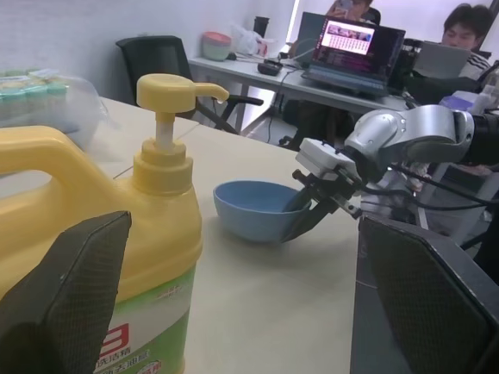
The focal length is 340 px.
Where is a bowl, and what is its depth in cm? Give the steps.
Location: (245, 218)
Opposite edges: (216, 209), (300, 214)
Apparent span = sqrt((300 - 216)^2 + (214 - 209)^2) = 84 px
True span: about 10.0 cm
Depth = focal length * true span / apparent span = 340 * 10.0 / 84 = 40.5 cm
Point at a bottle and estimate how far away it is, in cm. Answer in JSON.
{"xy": [163, 194], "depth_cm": 16.5}
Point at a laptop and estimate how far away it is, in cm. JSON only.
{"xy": [356, 54], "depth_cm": 142.9}
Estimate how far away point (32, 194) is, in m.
0.142
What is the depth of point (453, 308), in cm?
6.3
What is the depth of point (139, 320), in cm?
17.4
